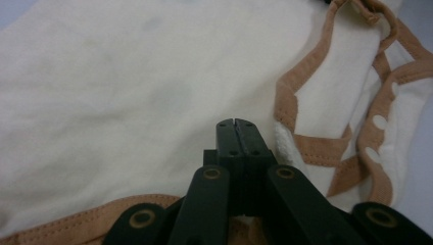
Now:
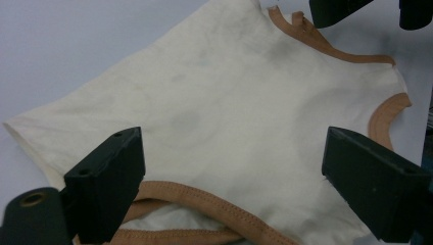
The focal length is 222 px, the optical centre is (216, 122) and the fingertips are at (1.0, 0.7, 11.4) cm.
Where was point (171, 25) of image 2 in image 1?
out of view
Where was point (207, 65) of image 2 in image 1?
[195, 2]
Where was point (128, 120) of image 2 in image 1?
[81, 101]
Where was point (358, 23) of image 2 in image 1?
out of view
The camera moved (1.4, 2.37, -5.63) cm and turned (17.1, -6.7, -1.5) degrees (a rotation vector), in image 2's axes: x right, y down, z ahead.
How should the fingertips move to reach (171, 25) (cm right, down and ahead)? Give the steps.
Match in image 1: out of view, so can't triangulate
Depth ≈ 26.2 cm
Right of the camera ≈ -5.3 cm
Down from the camera ≈ -11.6 cm
Offset = (right, down, depth) − fingertips = (-5.3, -11.6, 26.2) − (1.0, 0.7, 11.4) = (-6.3, -12.3, 14.8) cm
If I closed now, would that point be between the fingertips? no
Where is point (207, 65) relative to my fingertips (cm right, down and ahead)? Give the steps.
Match in image 1: (195, 2)
Lens distortion: small
With the camera's turn undone = (195, 2) rotated by (-17.1, 6.7, 1.5) degrees = (224, 78)
Parallax in x = 224 − 207 = 17 px
Pixels from centre = 224 − 216 = 8 px
Depth = (focal length × move right − pixels from centre × move ahead) ÷ parallax = (222 × 1.4 − 8 × (-5.63)) ÷ 17 = (310.8 − (-45.04)) ÷ 17 = 355.84 ÷ 17 = 20.9 cm
Right of the camera = (x − centre x) × depth ÷ focal length = (207 − 216) × 20.9 ÷ 222 = -0.8 cm
Down from the camera = (y − centre y) × depth ÷ focal length = (65 − 122) × 20.9 ÷ 222 = -5.4 cm
Offset = (right, down, depth) − fingertips = (-0.8, -5.4, 20.9) − (1.0, 0.7, 11.4) = (-1.8, -6.1, 9.5) cm
If I closed now, would that point be between the fingertips? no
